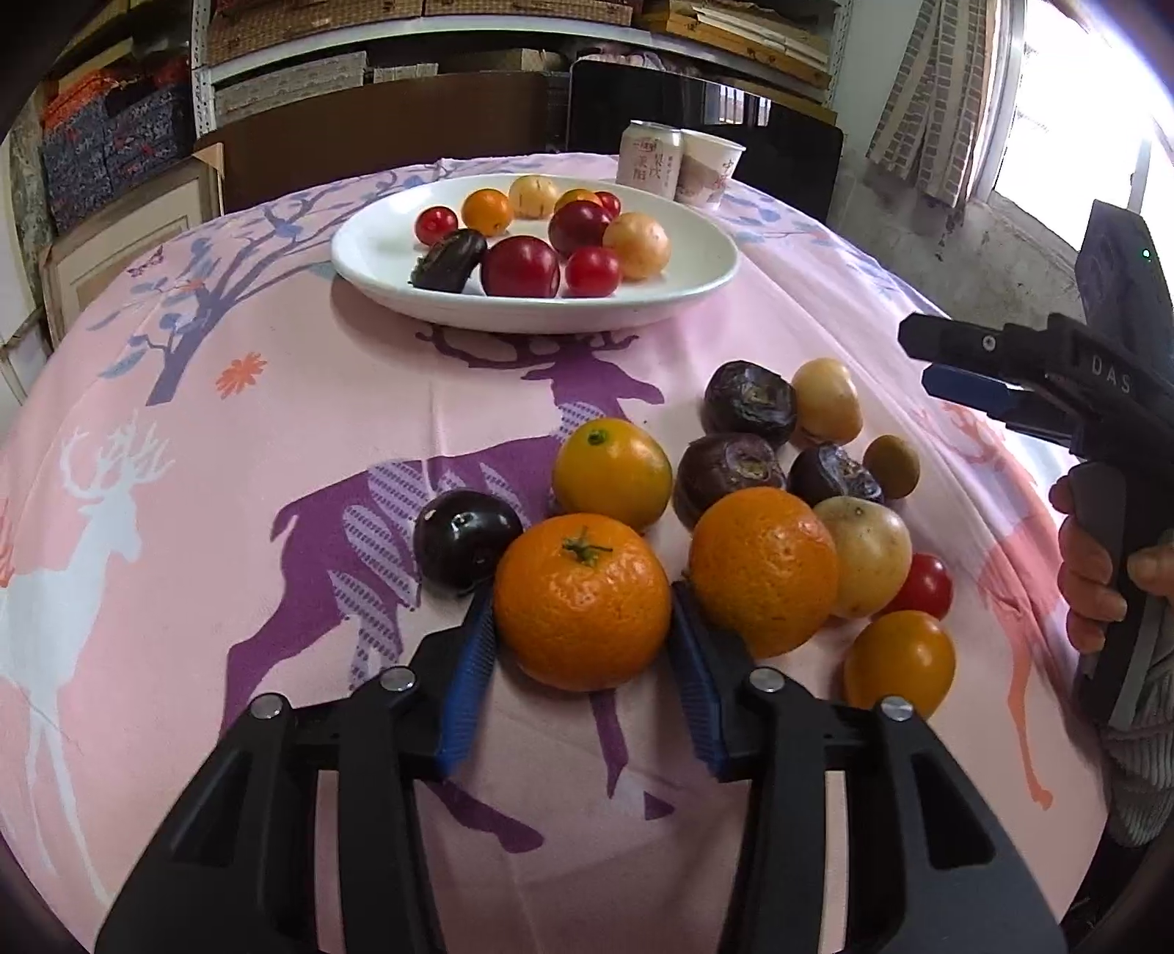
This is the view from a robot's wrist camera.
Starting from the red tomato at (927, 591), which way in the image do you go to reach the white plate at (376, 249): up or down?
up

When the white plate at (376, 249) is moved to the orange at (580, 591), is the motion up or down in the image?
down

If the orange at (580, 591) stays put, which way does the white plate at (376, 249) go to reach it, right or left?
right

